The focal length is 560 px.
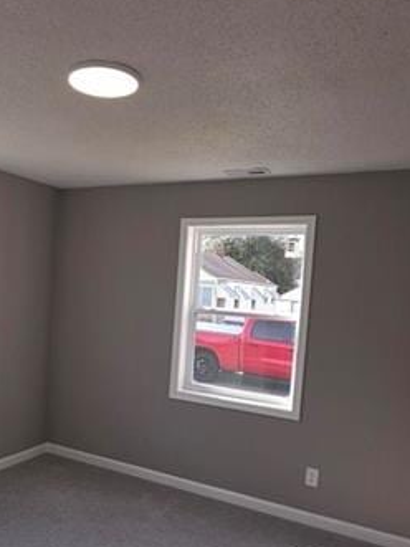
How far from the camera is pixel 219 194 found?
430 centimetres

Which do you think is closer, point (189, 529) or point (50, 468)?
point (189, 529)

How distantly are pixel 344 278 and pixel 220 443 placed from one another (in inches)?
59.0

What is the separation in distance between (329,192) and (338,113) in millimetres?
1284

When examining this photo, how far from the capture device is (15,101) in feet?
8.57

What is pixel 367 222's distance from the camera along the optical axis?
387 centimetres

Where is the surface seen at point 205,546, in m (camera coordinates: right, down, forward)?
(-0.01, 1.69, 3.35)

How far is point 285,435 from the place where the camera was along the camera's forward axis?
157 inches

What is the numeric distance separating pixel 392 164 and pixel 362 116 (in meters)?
0.99

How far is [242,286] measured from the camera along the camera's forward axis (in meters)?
4.31

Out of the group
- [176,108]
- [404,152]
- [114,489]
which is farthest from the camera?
[114,489]

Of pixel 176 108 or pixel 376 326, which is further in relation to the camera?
pixel 376 326

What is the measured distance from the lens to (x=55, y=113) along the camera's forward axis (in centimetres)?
276

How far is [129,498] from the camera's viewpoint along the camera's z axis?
3969mm

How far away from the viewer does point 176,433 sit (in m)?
4.32

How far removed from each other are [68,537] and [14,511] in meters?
0.54

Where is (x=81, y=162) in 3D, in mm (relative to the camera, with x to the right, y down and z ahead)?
(-854, -734, 3793)

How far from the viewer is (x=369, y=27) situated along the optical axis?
75.2 inches

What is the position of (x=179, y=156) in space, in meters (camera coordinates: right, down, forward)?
(-0.18, -0.71, 3.55)

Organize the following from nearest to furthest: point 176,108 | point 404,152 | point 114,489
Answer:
point 176,108 < point 404,152 < point 114,489

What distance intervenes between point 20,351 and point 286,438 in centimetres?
224

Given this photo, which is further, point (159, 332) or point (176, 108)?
point (159, 332)

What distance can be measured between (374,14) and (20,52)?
47.4 inches
